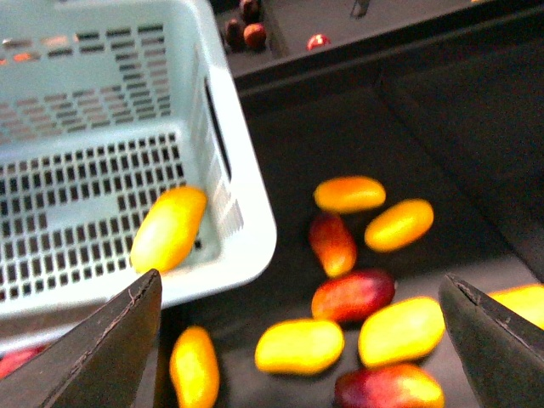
The real width of the loose mango is roughly 6.4 cm.
Measured end to end, the loose mango is approximately 10.7 cm.
Checking the basket against the loose mango, the farther from the camera turns out to be the loose mango.
Between the basket at (247, 224) and the loose mango at (299, 344), the distance is 21.1 cm.
